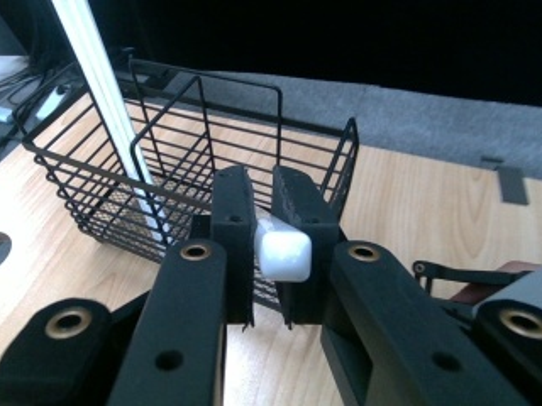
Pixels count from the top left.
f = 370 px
What is the distance between the camera and point 71,230?
=> About 33.7 cm.
How far is the leaning white stick near 105,93 from me, looking through this camera?
=> Somewhere near 25.2 cm.
Which lies at the greater depth: the white utensil handle near 283,254 or point 129,290?
=> Point 129,290 is farther.
